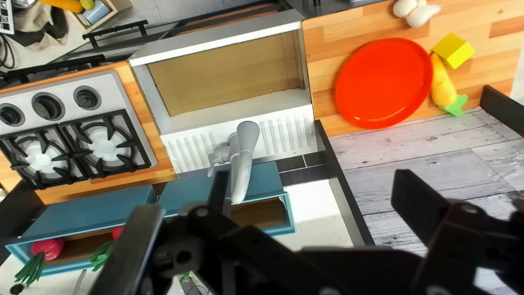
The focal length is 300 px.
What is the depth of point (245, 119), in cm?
65.0
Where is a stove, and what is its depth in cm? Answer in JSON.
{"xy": [105, 87], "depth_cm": 61.4}
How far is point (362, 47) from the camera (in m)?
0.552
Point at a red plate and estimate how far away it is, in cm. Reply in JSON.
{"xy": [385, 83], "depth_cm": 58.9}
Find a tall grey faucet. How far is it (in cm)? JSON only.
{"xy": [244, 157], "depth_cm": 59.6}
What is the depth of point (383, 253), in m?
0.096
